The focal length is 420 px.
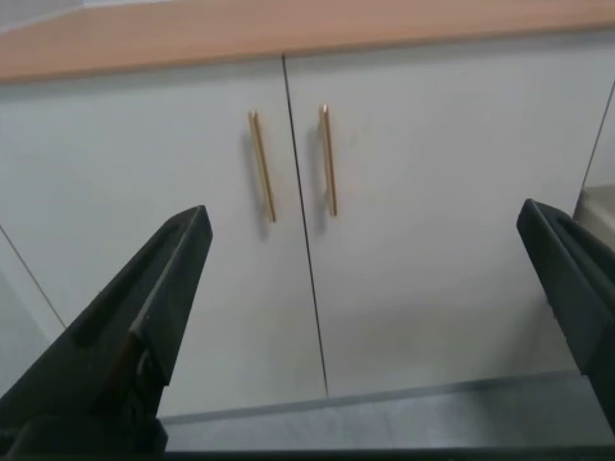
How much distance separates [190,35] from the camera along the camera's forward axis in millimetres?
519

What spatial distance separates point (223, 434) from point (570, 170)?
2.830ft

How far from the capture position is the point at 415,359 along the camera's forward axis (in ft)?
2.649

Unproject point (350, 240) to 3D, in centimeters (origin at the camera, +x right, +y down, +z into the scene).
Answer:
(6.6, 1.5, 63.3)

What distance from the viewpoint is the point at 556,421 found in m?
0.874

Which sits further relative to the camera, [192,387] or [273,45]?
[192,387]

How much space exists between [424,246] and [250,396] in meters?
0.478

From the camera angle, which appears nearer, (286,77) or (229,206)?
(286,77)

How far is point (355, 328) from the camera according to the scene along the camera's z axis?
748mm

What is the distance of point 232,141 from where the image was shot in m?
0.537

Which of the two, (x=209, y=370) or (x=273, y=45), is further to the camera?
(x=209, y=370)

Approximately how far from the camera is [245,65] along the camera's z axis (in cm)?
48.6

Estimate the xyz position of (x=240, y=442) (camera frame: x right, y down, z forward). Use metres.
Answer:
(-0.145, 0.462, 0.911)

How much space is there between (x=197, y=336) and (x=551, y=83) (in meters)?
0.659

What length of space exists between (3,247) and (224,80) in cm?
40.8

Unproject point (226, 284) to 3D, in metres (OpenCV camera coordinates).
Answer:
(-0.128, 0.087, 0.674)

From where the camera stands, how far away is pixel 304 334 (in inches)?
29.56

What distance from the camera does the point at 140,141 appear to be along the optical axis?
53.4cm

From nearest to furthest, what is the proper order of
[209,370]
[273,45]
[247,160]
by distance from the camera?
1. [273,45]
2. [247,160]
3. [209,370]

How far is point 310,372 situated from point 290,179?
0.422 m

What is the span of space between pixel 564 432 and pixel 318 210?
0.755 meters

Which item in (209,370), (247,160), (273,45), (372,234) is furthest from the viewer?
(209,370)

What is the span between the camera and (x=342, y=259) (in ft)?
2.146
